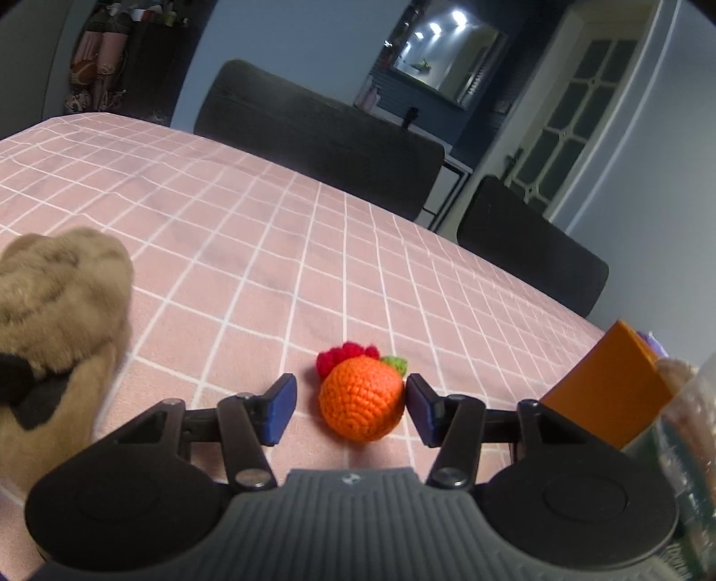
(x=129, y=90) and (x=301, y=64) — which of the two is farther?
(x=129, y=90)

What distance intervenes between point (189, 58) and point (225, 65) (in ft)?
4.649

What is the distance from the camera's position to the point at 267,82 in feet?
1.451

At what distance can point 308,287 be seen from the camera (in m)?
0.251

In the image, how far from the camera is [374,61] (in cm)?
137.4

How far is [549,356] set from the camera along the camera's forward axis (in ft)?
1.199

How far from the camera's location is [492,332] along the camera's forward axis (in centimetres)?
33.6

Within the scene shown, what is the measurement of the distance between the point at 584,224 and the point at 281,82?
1.068 m

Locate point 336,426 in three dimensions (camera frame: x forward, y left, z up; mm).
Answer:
(151, 8, -60)

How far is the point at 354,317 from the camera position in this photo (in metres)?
0.248

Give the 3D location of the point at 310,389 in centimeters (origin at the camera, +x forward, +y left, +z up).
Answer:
(17.7, 2.3, -4.8)

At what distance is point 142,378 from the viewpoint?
13.2 centimetres

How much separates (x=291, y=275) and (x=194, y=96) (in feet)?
5.837

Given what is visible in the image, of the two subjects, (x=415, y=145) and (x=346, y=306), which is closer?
(x=346, y=306)

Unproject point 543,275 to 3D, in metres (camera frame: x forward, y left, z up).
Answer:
(0.640, -0.410, 0.052)

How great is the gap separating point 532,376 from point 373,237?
0.770 ft

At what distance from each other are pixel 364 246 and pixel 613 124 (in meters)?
1.218

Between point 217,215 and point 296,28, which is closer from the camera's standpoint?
point 217,215

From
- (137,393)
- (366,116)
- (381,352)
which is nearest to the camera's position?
(137,393)

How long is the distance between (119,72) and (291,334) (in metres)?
2.845

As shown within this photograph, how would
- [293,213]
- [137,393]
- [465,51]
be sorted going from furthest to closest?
[465,51] → [293,213] → [137,393]

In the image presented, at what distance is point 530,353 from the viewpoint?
345mm

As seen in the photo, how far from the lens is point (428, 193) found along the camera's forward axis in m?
0.545
